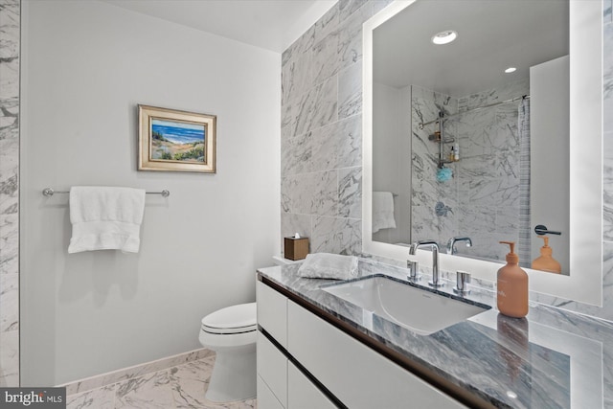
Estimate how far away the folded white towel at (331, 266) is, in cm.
133.6
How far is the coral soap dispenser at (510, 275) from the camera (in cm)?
85.2
